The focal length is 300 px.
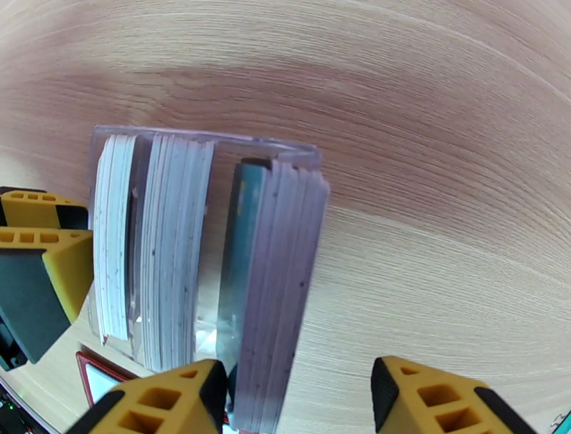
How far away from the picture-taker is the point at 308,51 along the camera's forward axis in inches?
5.29

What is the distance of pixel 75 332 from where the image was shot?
0.175 m

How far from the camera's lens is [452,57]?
129 millimetres

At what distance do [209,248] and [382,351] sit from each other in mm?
115

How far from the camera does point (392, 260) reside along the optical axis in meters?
0.150

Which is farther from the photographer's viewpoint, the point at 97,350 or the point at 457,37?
the point at 97,350

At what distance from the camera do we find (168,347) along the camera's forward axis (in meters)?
0.092

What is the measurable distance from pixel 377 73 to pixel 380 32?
26 millimetres

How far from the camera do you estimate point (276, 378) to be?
0.251 ft

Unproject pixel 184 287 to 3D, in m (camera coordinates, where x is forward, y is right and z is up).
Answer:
(0.089, -0.035, -0.020)

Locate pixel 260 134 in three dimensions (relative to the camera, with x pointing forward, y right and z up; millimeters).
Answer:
(143, -17, 45)

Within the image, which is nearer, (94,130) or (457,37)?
(457,37)

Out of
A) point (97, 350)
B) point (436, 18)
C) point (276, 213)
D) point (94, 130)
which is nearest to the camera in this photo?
point (276, 213)

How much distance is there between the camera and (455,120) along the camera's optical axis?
0.444ft

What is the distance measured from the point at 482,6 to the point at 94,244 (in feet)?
0.818

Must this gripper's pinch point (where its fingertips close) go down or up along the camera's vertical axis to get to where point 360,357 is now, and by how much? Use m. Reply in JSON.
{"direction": "down", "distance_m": 0.028}

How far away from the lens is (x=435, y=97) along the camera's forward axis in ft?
0.440

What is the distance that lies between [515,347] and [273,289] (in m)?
0.198

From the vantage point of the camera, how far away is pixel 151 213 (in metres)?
0.085

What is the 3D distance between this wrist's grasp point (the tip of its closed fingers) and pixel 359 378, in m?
0.094

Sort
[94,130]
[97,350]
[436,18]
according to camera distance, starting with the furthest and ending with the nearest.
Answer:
1. [97,350]
2. [94,130]
3. [436,18]

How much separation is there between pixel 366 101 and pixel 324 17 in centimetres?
5.4

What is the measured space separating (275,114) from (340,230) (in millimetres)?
66

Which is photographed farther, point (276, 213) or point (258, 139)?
point (258, 139)

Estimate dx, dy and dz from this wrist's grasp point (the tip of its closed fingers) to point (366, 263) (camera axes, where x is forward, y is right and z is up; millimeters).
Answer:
(61, 34, 29)

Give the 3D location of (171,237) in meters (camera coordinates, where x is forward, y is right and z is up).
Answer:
(0.086, -0.038, -0.004)

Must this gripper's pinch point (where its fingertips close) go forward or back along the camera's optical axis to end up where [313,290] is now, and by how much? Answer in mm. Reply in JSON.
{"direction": "forward", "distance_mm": 65}
